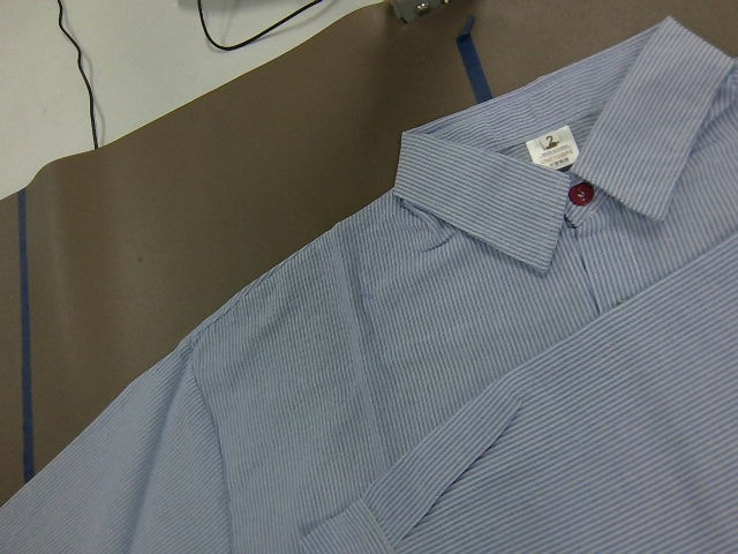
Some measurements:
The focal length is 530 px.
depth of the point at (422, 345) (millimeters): 313
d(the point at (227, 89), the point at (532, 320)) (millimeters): 293
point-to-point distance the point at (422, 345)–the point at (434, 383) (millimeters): 23
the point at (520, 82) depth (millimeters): 336
